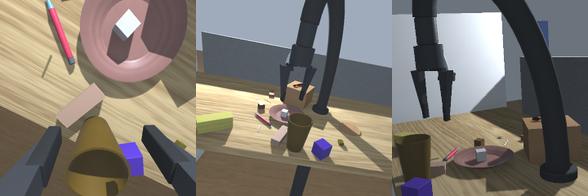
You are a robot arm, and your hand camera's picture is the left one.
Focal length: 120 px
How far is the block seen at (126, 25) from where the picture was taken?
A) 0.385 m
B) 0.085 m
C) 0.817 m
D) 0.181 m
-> D)
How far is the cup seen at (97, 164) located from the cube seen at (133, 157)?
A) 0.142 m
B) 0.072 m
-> B)
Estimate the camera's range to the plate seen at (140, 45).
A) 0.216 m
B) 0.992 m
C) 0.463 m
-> A)
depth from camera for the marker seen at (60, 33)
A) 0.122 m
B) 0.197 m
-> B)
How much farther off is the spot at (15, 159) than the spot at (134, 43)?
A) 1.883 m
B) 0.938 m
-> B)
